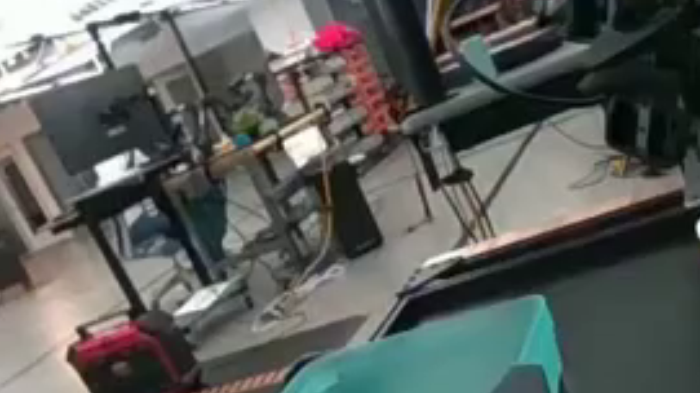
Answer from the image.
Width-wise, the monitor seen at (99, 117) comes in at 49 cm.
